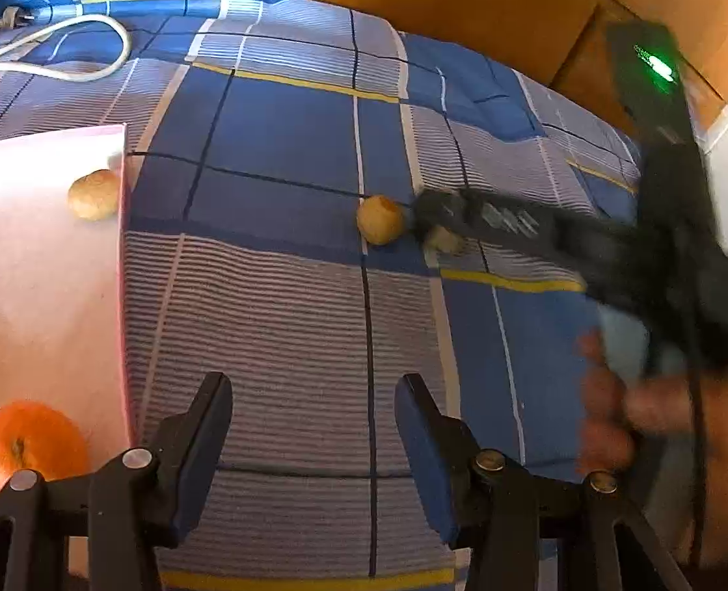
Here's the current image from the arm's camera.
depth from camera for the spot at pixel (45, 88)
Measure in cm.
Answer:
19.5 cm.
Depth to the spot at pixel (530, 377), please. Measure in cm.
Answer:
20.3 cm.
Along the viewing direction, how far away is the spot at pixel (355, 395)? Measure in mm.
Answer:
168 mm.
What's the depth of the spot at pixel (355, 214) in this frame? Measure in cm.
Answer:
22.3 cm.
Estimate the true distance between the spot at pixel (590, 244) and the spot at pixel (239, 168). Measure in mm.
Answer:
183 mm.
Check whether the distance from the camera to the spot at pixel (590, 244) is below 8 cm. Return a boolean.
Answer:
False
